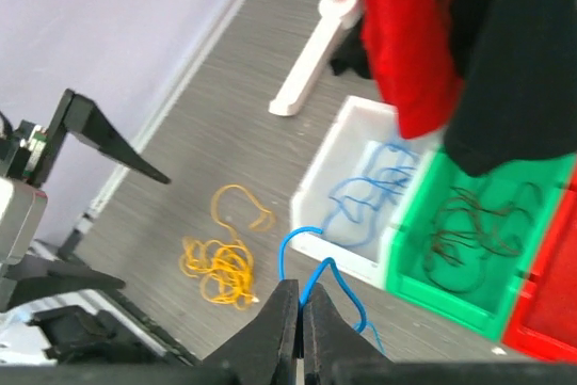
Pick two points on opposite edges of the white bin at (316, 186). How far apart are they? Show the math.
True size ≈ 17.4 cm
Edge pixels: (330, 257), (384, 105)
Apparent size = √((384 - 330)² + (257 - 105)²) = 161 px
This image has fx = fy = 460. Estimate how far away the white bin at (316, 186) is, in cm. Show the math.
Depth = focal length × true size / apparent size = 460 × 17.4 / 161 = 49.7 cm
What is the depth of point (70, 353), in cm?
46.3
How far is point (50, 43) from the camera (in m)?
0.647
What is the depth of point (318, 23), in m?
0.678
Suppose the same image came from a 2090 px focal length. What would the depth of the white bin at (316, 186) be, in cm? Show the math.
Depth = focal length × true size / apparent size = 2090 × 17.4 / 161 = 225.9 cm
